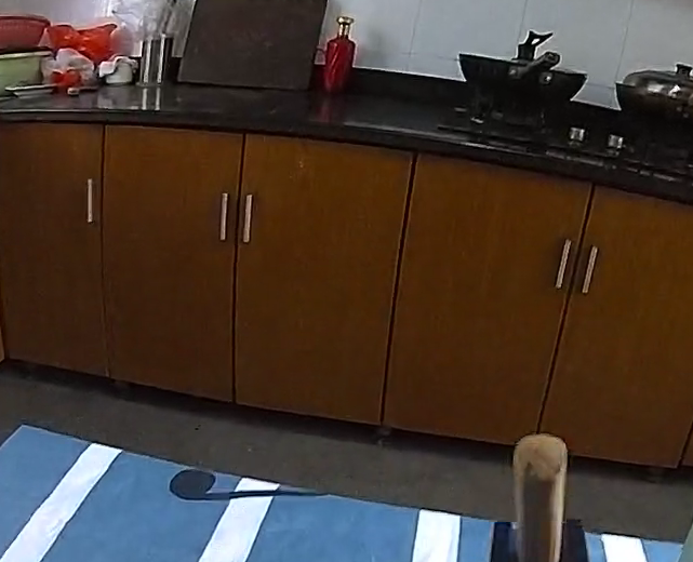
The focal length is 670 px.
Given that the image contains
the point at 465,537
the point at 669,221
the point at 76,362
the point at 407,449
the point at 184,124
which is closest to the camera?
the point at 465,537

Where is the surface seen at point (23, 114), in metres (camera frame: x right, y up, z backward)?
(-0.858, 0.444, -1.543)

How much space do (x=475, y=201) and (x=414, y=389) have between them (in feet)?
1.538

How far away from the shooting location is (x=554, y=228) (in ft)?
4.435

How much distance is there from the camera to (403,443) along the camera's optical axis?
1636mm

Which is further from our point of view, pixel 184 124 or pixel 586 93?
pixel 586 93

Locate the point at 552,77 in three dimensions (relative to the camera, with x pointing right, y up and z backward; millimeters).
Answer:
(440, 472, -1409)

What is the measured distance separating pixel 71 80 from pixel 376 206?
1.150 metres

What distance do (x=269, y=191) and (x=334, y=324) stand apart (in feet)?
1.105

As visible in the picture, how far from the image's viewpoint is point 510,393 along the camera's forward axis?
149.6 centimetres

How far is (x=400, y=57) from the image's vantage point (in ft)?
6.098

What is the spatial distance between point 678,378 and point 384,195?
79.9cm

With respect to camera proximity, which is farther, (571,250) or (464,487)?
(464,487)

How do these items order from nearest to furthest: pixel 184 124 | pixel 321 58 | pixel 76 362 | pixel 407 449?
pixel 184 124, pixel 407 449, pixel 76 362, pixel 321 58

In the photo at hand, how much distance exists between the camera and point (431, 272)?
1441mm

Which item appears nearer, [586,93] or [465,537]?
[465,537]

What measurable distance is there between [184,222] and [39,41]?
1004 mm

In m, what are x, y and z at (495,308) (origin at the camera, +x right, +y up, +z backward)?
(0.327, -0.060, -1.437)

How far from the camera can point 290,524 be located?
42.3cm

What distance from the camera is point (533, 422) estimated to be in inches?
59.42

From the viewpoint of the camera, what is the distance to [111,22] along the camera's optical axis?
1994 mm

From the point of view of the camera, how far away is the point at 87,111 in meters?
1.503

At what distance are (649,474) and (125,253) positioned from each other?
1444 mm
